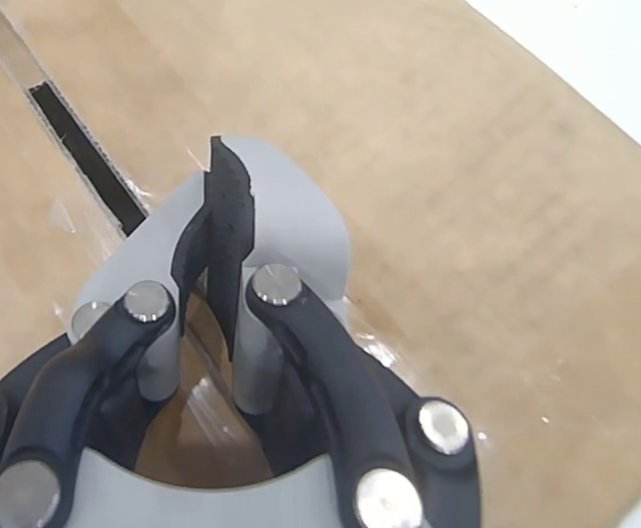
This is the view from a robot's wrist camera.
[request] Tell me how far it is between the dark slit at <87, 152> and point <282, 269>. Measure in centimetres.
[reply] 7.8cm
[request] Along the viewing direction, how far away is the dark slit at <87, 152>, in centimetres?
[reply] 12.6cm
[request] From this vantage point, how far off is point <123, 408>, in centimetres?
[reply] 8.0cm
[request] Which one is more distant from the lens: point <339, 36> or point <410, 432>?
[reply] point <339, 36>
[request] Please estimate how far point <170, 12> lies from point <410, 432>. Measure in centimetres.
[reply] 13.6cm
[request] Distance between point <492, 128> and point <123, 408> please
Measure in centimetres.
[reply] 12.0cm
